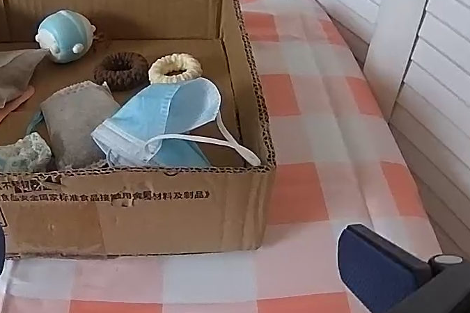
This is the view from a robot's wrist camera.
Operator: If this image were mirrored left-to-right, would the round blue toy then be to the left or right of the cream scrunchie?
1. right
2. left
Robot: 1. right
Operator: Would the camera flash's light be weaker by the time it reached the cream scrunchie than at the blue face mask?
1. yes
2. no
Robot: 1. yes
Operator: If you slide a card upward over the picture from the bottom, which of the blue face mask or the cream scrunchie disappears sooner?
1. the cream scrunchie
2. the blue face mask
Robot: 2. the blue face mask
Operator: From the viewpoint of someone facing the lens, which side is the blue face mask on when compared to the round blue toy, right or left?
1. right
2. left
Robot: 2. left
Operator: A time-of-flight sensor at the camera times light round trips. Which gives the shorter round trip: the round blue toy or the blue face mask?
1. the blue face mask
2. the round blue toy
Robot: 1. the blue face mask
